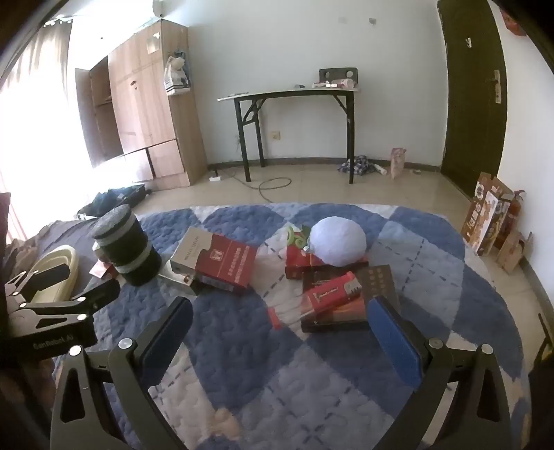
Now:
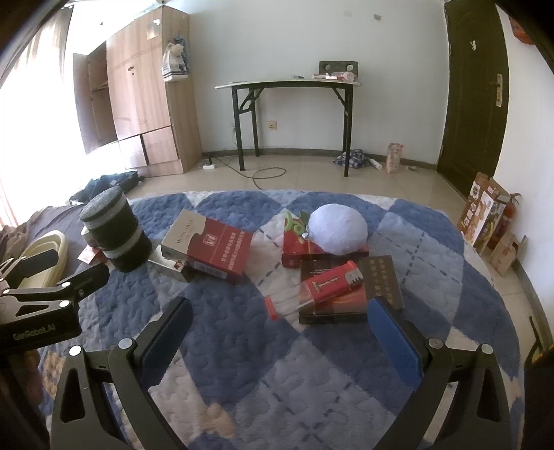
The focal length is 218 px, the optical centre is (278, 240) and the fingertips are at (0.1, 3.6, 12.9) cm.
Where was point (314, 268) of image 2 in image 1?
[315, 280]
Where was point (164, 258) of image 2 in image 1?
[174, 273]
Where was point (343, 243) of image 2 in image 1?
[341, 256]
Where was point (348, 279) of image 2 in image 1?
[346, 289]
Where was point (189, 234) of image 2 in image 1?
[197, 250]
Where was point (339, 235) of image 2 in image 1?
[337, 248]
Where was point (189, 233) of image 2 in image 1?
[197, 249]
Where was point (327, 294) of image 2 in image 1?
[326, 304]
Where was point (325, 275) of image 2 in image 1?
[326, 286]
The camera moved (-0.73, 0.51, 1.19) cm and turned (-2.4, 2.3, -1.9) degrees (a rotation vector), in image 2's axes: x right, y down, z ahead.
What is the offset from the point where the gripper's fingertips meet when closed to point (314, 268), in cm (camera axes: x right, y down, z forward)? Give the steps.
Same point in image 1: (315, 280)
Lens distortion: small
With the camera's turn undone = (315, 280) rotated by (2.4, -2.3, 1.9) degrees = (305, 271)
Disparity in x = 305 − 314 = -9 px, too small to triangulate
Depth ≈ 20.0 cm
Right of the camera = (x − centre x) × depth / focal length = (314 − 278) × 20.0 / 218 = 3.3 cm
Down from the camera = (y − centre y) × depth / focal length = (268 − 240) × 20.0 / 218 = 2.6 cm
From the fingertips = (right, down, depth) − fingertips = (3.3, 2.6, 20.0) − (0.1, 3.6, 12.9) = (3.2, -1.0, 7.1) cm
Between the fingers? no
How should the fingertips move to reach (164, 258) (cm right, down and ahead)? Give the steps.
Same point in image 1: (174, 273)
Lens distortion: too large to triangulate
Depth ≈ 23.2 cm
Right of the camera ≈ -13.5 cm
Down from the camera ≈ 2.1 cm
From the fingertips = (right, down, depth) − fingertips = (-13.5, 2.1, 23.2) − (0.1, 3.6, 12.9) = (-13.6, -1.5, 10.3) cm
Between the fingers? no
